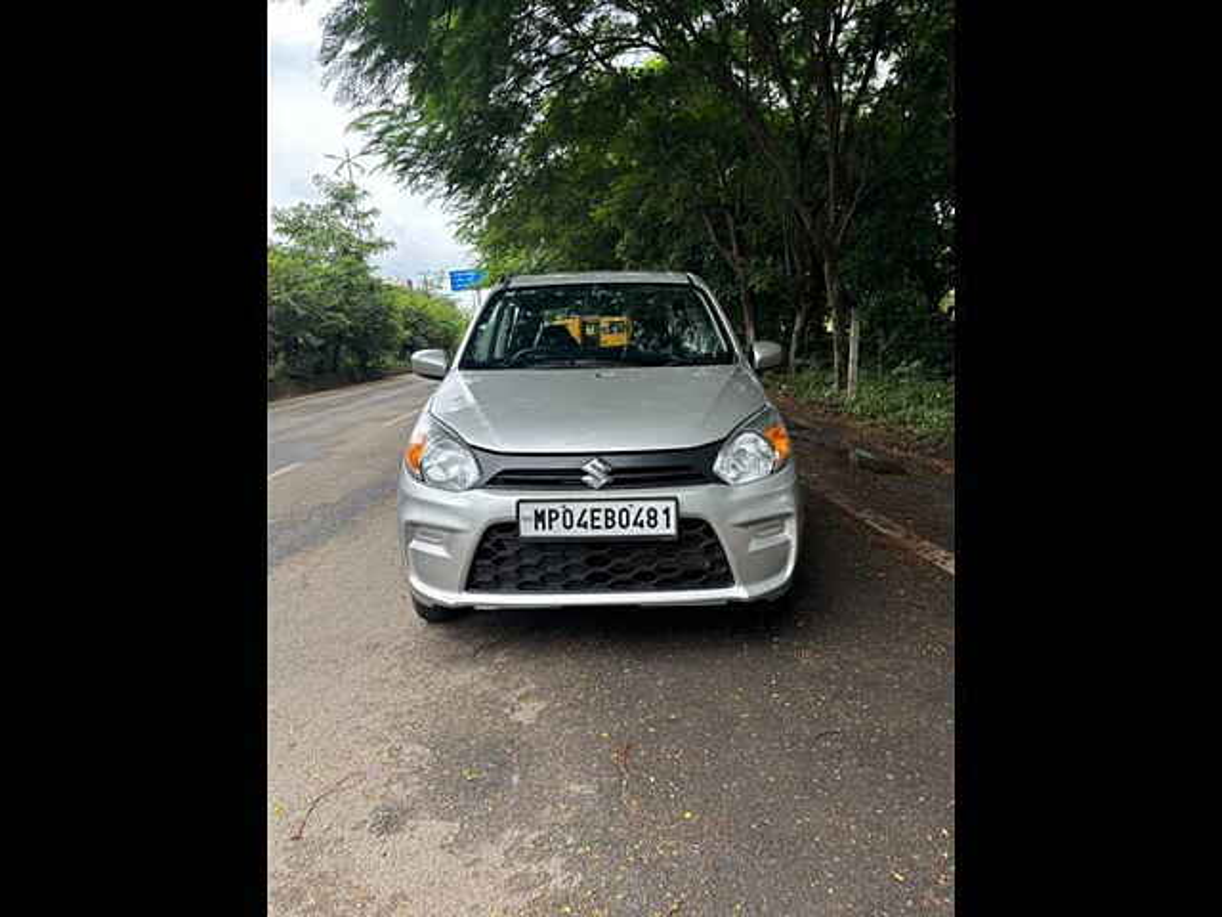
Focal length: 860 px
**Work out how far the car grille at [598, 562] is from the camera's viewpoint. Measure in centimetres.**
276.6 cm, roughly.

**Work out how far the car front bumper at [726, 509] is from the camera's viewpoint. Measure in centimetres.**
275.0 cm, roughly.

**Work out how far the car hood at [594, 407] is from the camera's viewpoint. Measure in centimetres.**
297.0 cm, roughly.

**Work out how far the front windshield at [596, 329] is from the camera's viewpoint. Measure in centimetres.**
384.1 cm, roughly.

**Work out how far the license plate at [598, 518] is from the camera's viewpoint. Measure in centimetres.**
271.1 cm, roughly.

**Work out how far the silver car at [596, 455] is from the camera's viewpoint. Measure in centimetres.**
274.8 cm, roughly.

